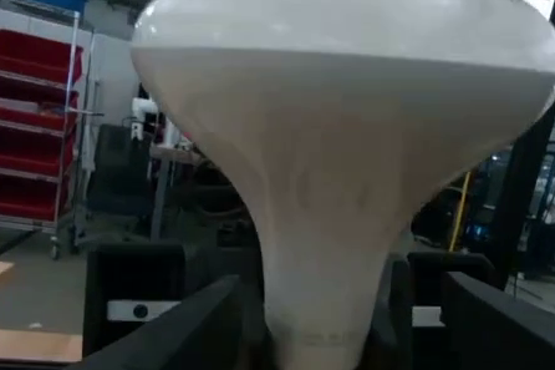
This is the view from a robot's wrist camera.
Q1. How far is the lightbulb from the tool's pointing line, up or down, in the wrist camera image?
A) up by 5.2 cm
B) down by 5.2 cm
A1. A) up by 5.2 cm

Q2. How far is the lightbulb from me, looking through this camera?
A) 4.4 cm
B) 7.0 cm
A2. B) 7.0 cm

